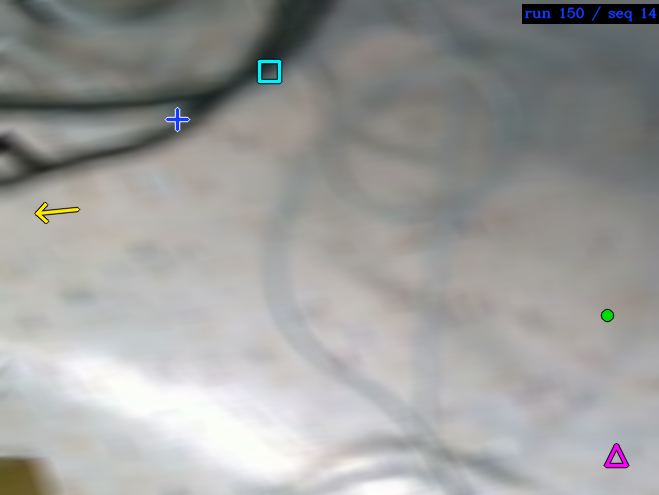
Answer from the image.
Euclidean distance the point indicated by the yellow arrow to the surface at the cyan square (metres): 0.06
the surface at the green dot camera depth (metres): 0.18
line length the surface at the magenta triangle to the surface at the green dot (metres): 0.03
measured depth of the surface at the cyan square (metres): 0.19
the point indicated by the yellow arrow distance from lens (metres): 0.20
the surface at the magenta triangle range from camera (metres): 0.18
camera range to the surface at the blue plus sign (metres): 0.19
